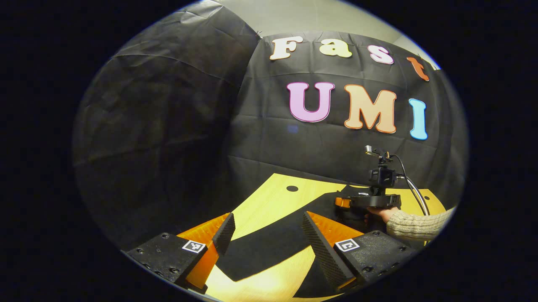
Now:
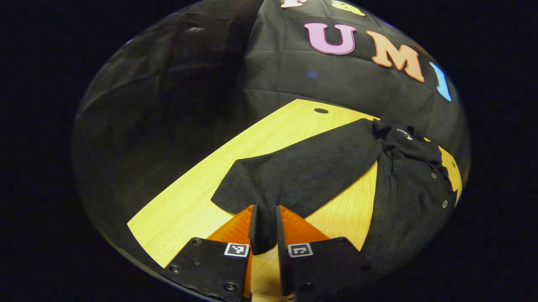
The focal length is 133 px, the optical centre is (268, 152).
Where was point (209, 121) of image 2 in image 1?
[198, 187]
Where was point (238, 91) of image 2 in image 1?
[223, 158]
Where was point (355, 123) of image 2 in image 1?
[318, 200]
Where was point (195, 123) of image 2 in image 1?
[187, 190]
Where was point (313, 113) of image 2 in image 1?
[286, 191]
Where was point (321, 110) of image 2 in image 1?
[292, 188]
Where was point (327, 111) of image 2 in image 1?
[297, 189]
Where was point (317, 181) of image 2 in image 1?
[277, 253]
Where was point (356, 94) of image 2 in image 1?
[328, 161]
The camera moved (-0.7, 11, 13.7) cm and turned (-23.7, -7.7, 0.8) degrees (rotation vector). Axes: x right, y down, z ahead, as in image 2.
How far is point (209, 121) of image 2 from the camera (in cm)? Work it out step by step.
Same point in image 1: (198, 187)
Lens distortion: too large to triangulate
Estimated depth ≈ 58.7 cm
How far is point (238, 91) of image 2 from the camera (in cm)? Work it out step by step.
Same point in image 1: (223, 158)
Lens distortion: too large to triangulate
Estimated depth ≈ 73.9 cm
